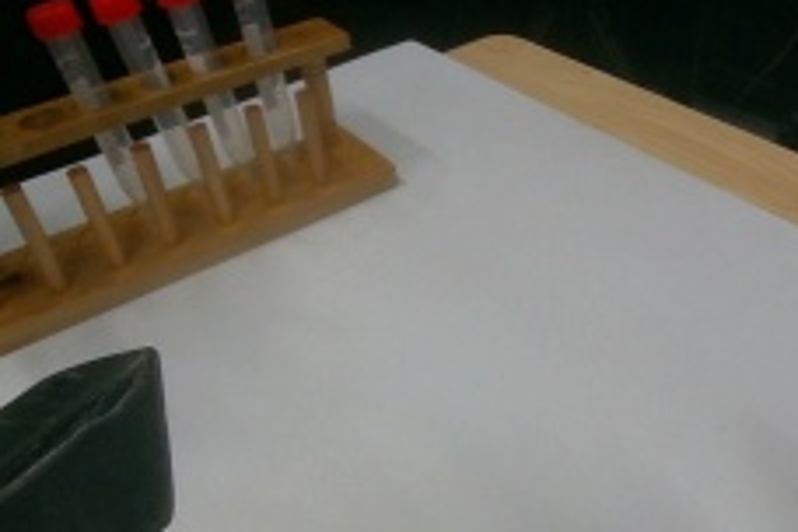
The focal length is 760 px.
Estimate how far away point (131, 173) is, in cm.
40.5
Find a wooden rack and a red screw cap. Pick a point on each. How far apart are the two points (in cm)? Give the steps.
Wooden rack: at (36, 288), depth ≈ 38.7 cm
Red screw cap: at (113, 1), depth ≈ 35.8 cm
Offset across the image ≈ 14.4 cm
Depth offset = 38.7 - 35.8 = 2.9 cm
Distance = √(offset across the image² + depth offset²) = √(14.4² + 2.9²) = 14.7 cm
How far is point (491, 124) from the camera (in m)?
0.513
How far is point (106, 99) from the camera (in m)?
0.378
